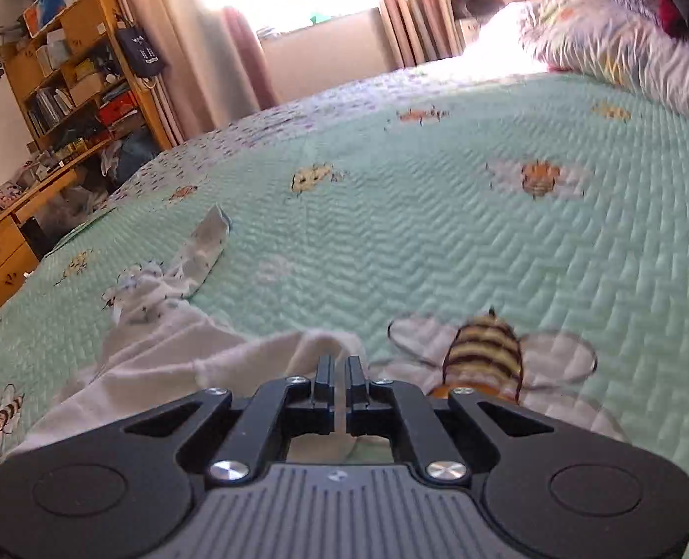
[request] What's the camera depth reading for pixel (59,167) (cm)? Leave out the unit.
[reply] 166
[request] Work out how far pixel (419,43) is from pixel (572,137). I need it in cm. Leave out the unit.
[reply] 209
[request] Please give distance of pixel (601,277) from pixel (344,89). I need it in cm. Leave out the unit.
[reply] 139
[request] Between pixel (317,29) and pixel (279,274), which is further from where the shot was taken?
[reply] pixel (317,29)
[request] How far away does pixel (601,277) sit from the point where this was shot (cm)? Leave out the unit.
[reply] 24
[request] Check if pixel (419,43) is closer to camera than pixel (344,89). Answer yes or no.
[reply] no
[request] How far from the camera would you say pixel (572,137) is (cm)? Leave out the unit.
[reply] 45
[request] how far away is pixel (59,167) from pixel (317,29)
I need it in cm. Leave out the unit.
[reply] 188
